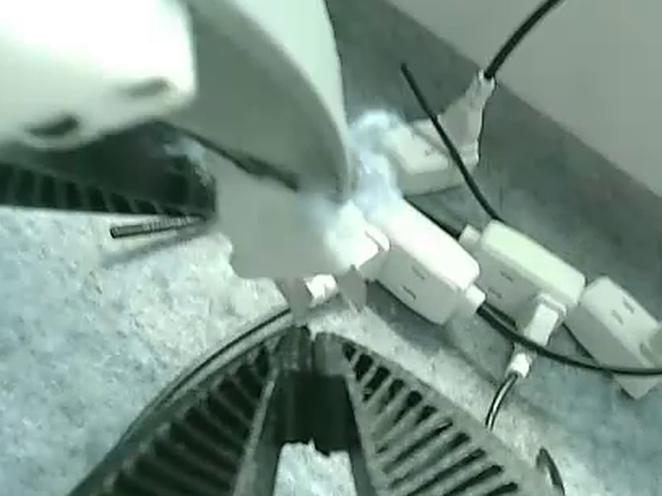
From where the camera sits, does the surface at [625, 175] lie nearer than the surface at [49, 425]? No.
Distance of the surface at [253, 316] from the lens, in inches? 11.0 inches.
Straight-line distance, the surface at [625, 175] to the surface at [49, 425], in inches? 14.0 inches.
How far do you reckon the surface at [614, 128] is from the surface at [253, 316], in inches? 10.9 inches.
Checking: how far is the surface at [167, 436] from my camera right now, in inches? 3.8 inches.
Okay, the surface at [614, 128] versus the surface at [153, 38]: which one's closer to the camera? The surface at [153, 38].
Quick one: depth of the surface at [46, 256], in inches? 10.4 inches.
